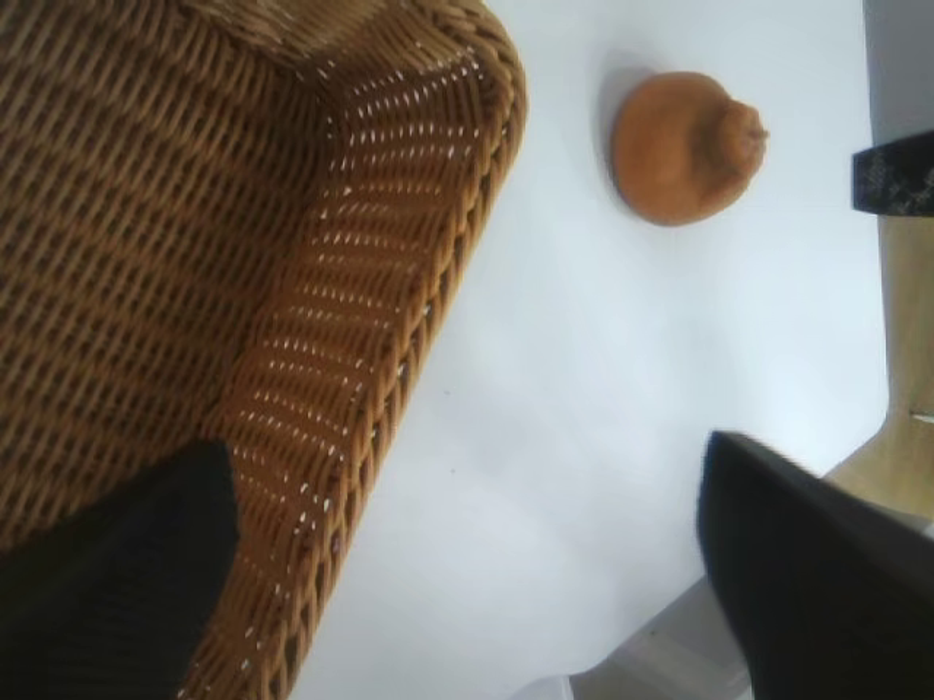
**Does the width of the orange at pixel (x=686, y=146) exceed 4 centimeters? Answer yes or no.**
yes

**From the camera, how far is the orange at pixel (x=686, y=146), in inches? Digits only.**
15.7

